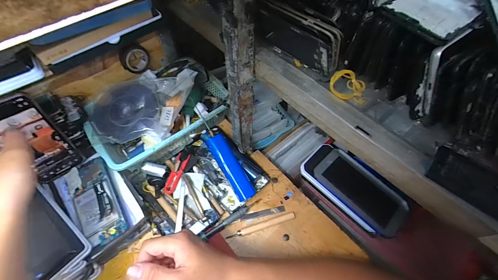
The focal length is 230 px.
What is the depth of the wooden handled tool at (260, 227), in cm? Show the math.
Edge pixels: (225, 238), (294, 214)
Real span across the view ~ 13.2 cm
Apparent span = sqrt((294 - 225)**2 + (238 - 214)**2) = 73 px
Distance = focal length * real span / apparent span = 230 * 13.2 / 73 = 41.6 cm
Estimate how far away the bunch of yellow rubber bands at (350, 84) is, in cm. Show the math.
Edge pixels: (329, 86), (365, 86)
Real span across the view ~ 4.3 cm
Apparent span = 365 - 329 = 36 px
Distance = focal length * real span / apparent span = 230 * 4.3 / 36 = 27.5 cm
